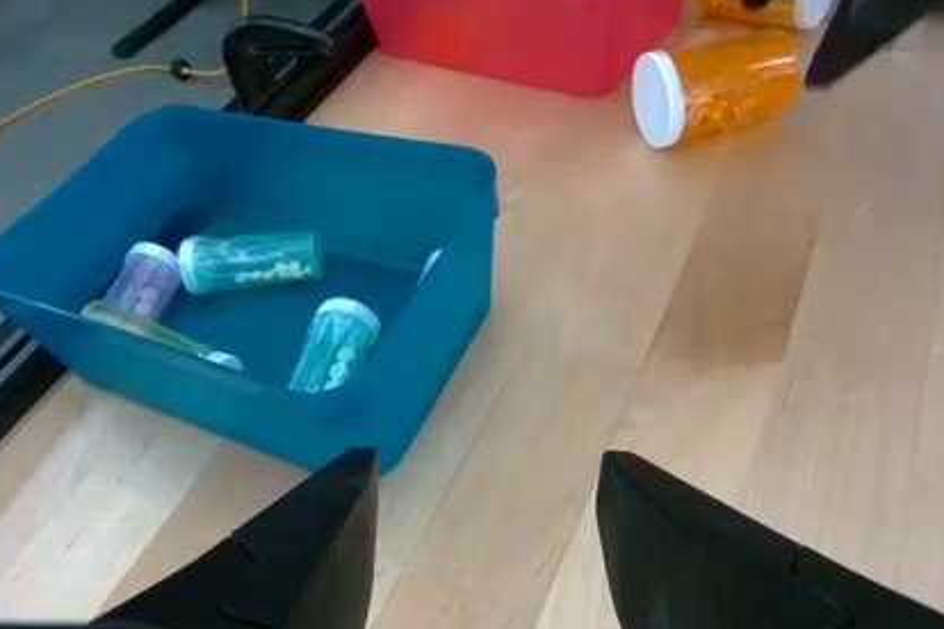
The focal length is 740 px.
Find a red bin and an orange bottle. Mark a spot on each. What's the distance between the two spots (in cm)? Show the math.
Red bin: at (546, 33), depth ≈ 40.1 cm
Orange bottle: at (723, 83), depth ≈ 34.9 cm
Difference in the image plane ≈ 8.9 cm
Depth difference = 40.1 - 34.9 = 5.2 cm
Straight-line distance = √(difference in the image plane² + depth difference²) = √(8.9² + 5.2²) = 10.3 cm
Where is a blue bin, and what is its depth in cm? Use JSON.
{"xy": [201, 172], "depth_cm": 36.5}
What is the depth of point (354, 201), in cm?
33.3
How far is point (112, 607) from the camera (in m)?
0.261
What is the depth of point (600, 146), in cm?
38.7
